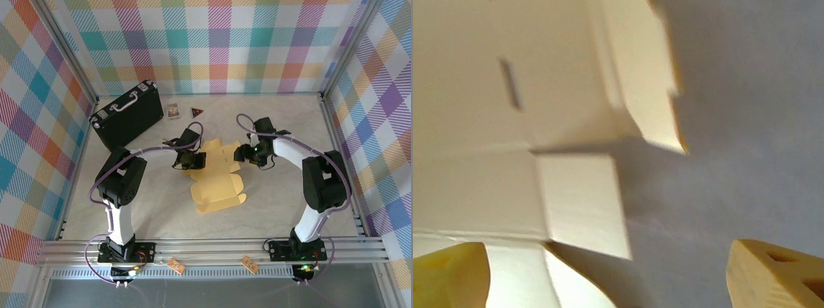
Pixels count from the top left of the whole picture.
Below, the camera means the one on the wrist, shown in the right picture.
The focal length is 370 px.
[request] Should the gripper go up or down in the onboard camera view so it's aimed squarely at the cardboard located at (426, 36)?
[reply] up
[request] sideways offset the cardboard located at (426, 36) vs gripper
(Unit: meters) No need to be exact. Use signs: + is right.
[reply] -0.08
[request] distance from camera to the cardboard located at (426, 36) (meters)? No need to be exact.
[reply] 0.17
